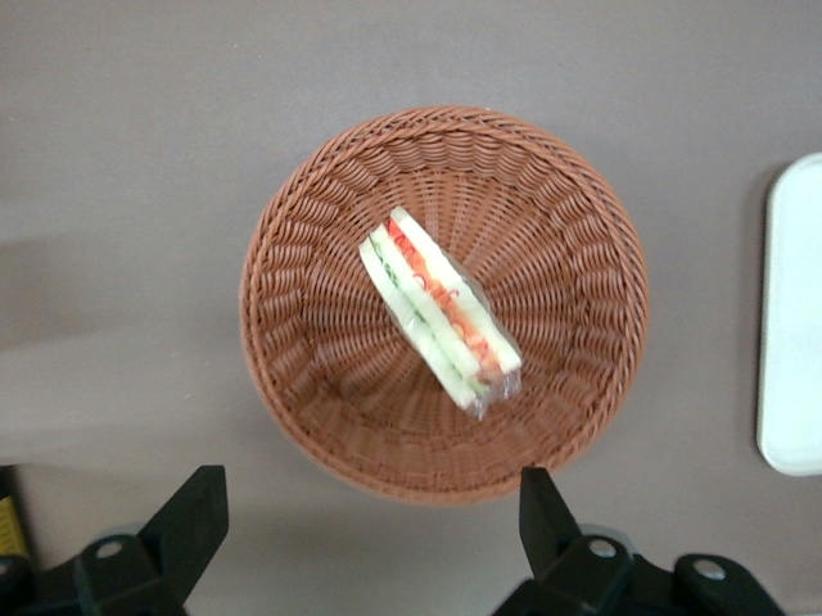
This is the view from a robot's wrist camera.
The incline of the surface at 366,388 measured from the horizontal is 4 deg.
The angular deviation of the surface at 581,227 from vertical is 25 deg.
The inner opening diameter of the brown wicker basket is 27.4 centimeters.
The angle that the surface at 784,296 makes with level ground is 1 deg.
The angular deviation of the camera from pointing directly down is 12 deg.
